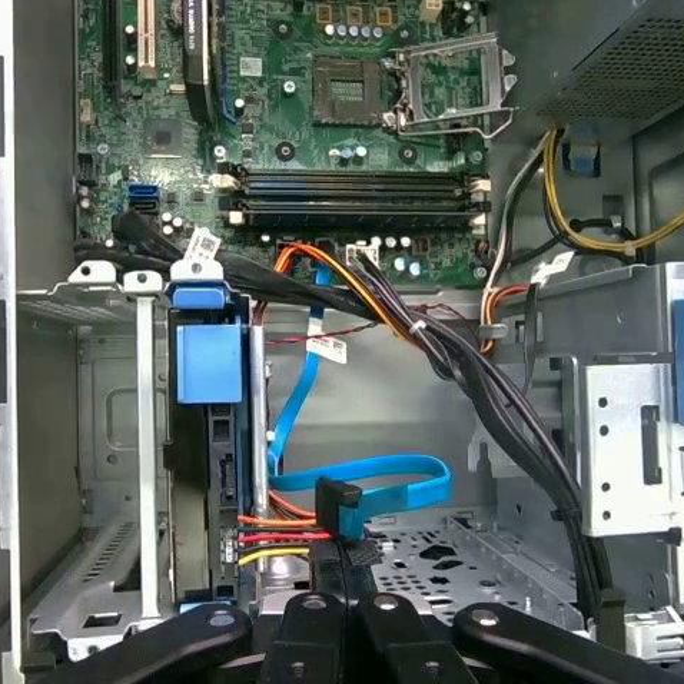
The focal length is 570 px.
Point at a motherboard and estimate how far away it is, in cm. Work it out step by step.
Location: (259, 122)
Edge pixels: (78, 138), (486, 142)
Size in pixels = sqrt((486 - 78)**2 + (142 - 138)**2) = 408 px
True size ~ 24.4 cm
Depth = focal length * true size / size in pixels = 570 * 24.4 / 408 = 34.1 cm
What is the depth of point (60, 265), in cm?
28.6
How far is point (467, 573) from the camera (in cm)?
27.8
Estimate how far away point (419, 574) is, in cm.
27.9
